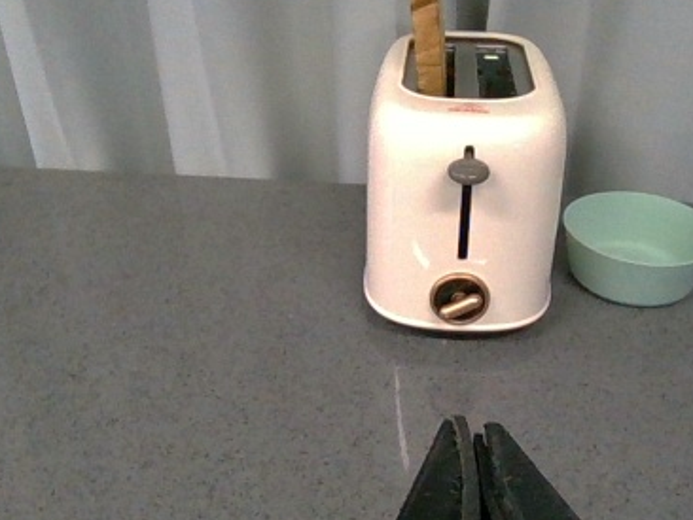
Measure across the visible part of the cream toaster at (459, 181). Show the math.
Actual size ≈ 12.3 cm
Edges: (367, 179), (560, 185)
Apparent size = √((560 - 367)² + (185 - 179)²) = 193 px
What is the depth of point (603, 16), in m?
0.664
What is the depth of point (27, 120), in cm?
75.6
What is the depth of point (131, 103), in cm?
76.3
